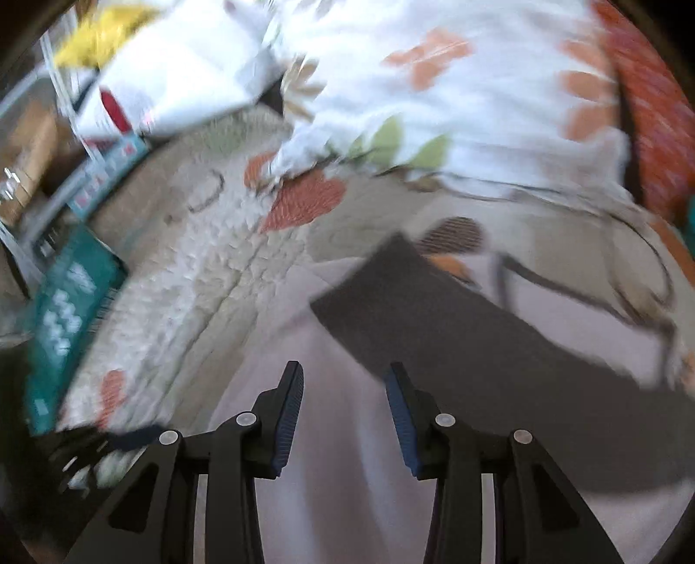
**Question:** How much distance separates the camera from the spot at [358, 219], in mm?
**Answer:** 227 millimeters

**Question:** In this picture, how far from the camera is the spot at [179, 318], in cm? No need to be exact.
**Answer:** 22 centimeters

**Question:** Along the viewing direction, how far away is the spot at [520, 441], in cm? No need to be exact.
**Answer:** 6 centimeters

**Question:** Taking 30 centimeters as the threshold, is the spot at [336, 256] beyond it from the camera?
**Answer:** no

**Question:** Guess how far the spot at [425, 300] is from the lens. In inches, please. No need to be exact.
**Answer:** 6 inches

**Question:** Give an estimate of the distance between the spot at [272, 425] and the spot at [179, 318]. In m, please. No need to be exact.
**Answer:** 0.19 meters

